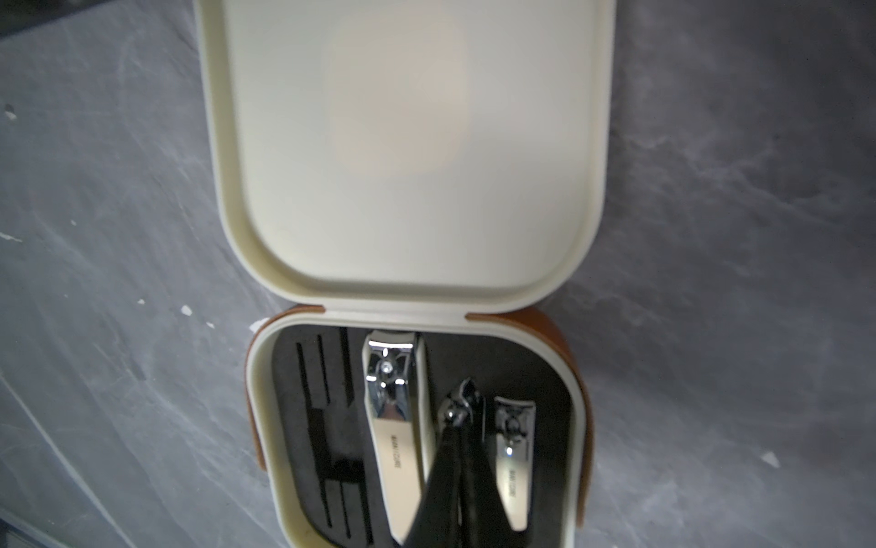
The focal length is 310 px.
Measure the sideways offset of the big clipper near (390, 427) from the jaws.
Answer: left 1.6 centimetres
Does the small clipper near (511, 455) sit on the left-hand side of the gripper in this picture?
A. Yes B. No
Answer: B. No
